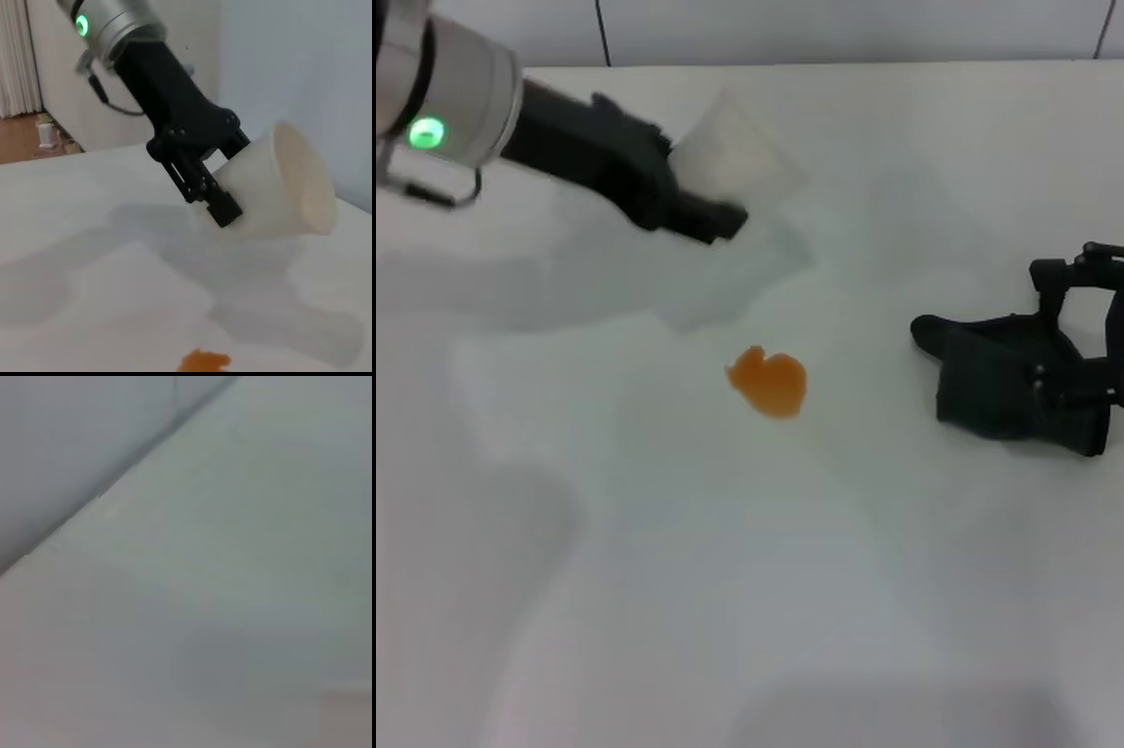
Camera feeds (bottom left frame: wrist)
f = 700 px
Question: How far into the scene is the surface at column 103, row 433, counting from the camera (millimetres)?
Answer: Roughly 455 mm

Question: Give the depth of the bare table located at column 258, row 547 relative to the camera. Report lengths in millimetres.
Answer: Roughly 428 mm

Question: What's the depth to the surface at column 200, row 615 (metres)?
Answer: Roughly 0.39 m

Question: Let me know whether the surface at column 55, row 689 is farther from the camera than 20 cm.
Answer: Yes

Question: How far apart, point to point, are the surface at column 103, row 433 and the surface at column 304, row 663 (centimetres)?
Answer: Roughly 20 cm

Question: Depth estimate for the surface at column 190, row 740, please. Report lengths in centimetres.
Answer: Roughly 34 cm

